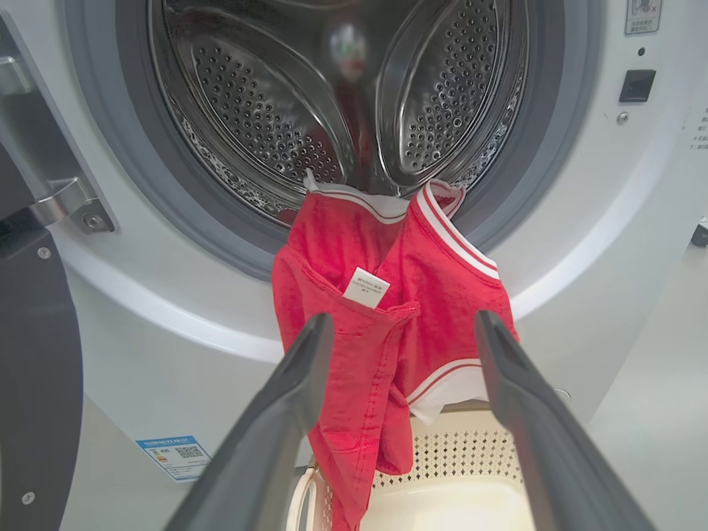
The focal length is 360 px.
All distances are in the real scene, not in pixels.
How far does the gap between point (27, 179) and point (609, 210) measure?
391 millimetres

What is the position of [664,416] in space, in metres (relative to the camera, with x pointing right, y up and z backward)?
(0.464, -0.227, -0.464)

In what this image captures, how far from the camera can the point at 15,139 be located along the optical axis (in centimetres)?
22.3

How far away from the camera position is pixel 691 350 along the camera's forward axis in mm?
552

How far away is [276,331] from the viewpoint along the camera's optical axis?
1.088ft

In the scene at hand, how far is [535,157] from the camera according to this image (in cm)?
24.5

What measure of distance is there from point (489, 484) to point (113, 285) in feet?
1.481

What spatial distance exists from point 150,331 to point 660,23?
1.370 ft

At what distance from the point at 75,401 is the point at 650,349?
30.60 inches

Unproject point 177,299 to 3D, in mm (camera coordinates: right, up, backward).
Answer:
(-142, -28, -308)

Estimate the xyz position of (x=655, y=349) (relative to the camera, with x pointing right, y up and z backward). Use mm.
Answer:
(535, -150, -562)

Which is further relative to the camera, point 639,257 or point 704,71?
point 639,257

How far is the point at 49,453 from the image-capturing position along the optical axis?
0.218 m

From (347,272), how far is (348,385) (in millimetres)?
87

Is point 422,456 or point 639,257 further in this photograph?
point 422,456

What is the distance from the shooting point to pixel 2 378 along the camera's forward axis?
197 mm

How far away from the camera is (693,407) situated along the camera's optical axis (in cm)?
46.9

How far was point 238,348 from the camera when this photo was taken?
1.061 ft

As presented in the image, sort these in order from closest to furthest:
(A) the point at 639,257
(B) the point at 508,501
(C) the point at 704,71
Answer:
(C) the point at 704,71 → (A) the point at 639,257 → (B) the point at 508,501

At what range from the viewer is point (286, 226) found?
0.337 meters

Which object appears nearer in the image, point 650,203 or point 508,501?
point 650,203

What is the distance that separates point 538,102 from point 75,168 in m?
0.307

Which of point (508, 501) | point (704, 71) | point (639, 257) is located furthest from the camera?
point (508, 501)
